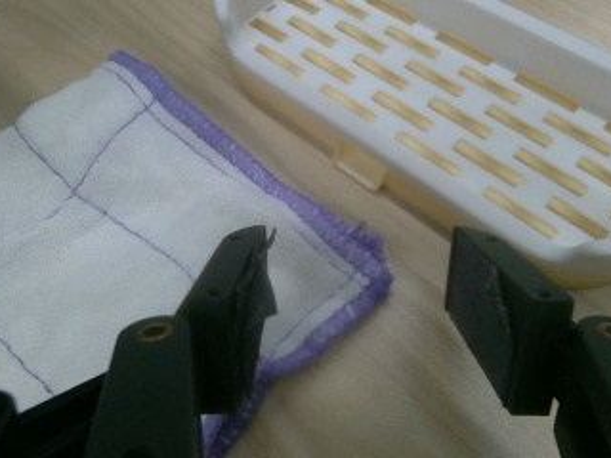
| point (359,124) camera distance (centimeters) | 13.2 |
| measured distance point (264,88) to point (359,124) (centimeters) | 3.9 |
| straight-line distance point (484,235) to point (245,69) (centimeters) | 10.2 |
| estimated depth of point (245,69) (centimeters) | 14.7 |
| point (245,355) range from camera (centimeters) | 7.5 |
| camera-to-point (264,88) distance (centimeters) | 14.7 |
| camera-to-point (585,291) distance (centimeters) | 11.8 |
